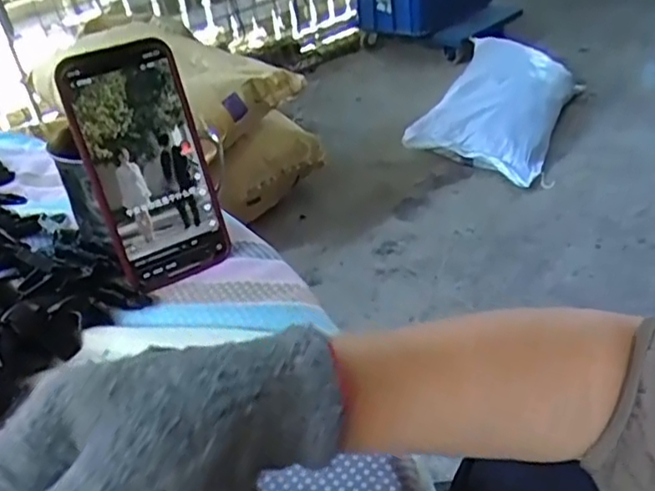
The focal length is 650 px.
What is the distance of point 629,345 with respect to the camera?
1.055 feet

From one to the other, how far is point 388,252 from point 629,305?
664mm

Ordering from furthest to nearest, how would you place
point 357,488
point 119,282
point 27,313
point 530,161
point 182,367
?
point 530,161, point 119,282, point 27,313, point 357,488, point 182,367

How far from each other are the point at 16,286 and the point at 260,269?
0.533 feet

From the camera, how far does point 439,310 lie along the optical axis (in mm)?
1701

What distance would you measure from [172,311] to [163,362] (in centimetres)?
20.3

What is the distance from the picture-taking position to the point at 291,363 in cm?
24.1

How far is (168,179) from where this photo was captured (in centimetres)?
44.8

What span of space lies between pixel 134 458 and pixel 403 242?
1.723 metres

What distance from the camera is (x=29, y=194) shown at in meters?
0.605

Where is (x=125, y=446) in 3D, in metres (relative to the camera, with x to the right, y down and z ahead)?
(-0.065, 0.065, 0.208)

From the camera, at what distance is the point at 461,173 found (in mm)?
2257

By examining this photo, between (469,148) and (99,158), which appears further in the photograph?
(469,148)

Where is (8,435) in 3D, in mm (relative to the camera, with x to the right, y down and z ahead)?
(-109, 65, 220)

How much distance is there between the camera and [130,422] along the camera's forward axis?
0.212 meters

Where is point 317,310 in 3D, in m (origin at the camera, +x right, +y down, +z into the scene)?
(-0.007, 0.043, 0.428)

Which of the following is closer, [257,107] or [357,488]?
[357,488]

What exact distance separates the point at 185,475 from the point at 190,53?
177.1 cm

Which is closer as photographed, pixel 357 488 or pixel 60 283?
pixel 357 488

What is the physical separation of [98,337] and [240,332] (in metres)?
0.093

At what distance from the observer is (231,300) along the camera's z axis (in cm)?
43.4

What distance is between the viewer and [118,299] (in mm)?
437

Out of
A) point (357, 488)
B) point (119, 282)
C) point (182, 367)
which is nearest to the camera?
point (182, 367)
